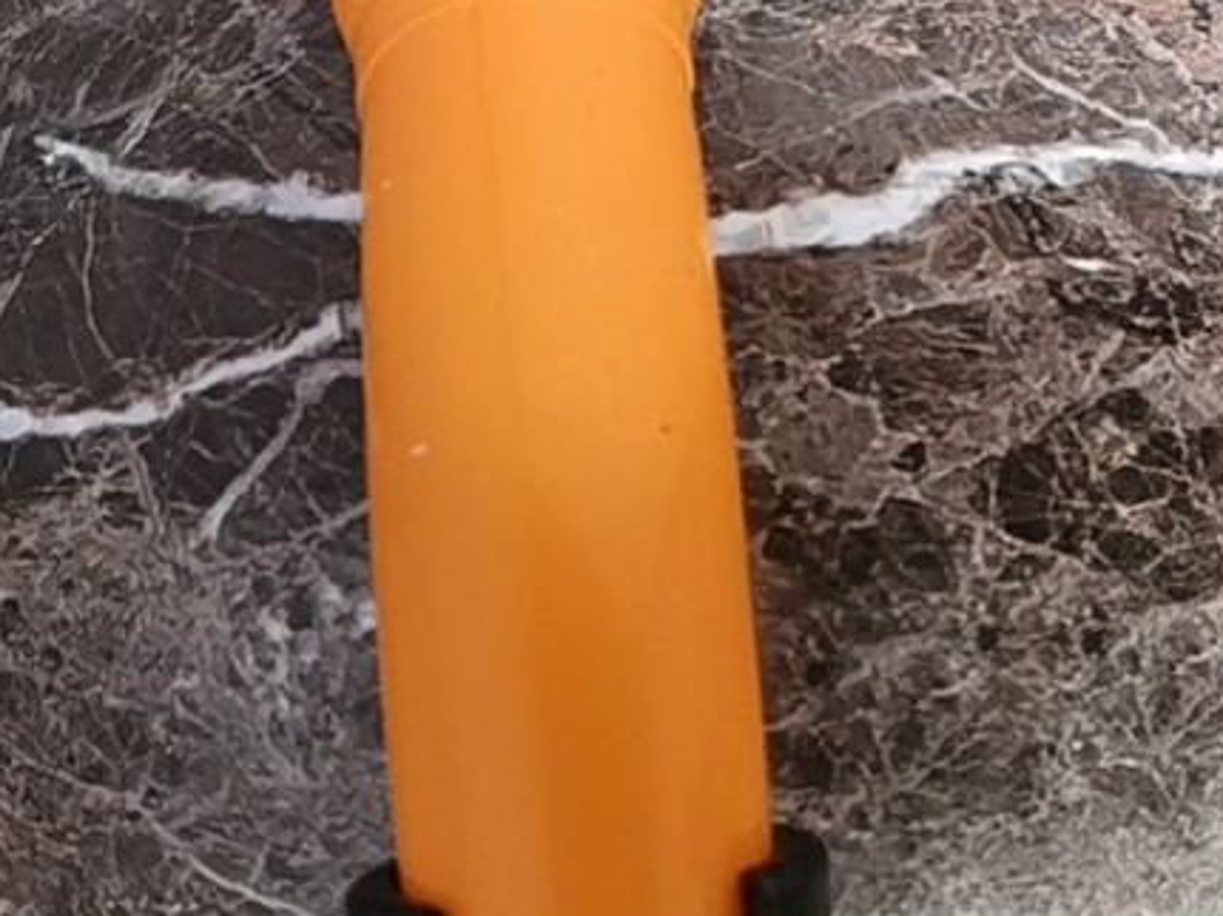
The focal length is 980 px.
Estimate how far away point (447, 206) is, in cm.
8.1
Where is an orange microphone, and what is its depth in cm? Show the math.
Position in the image: (541, 428)
Endpoints: (374, 550), (746, 528)
Size in pixels = √((746 - 374)² + (550 - 528)²) = 373 px
Actual size ≈ 3.2 cm
Distance from the camera = focal length · actual size / size in pixels = 980 · 3.2 / 373 = 8.4 cm
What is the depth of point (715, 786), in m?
0.075
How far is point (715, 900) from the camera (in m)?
0.073
